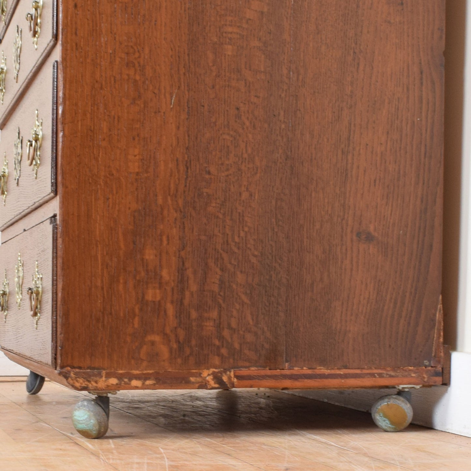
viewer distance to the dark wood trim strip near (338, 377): 1.38 meters
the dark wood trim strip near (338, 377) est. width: 0.02 meters
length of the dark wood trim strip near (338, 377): 0.27 meters
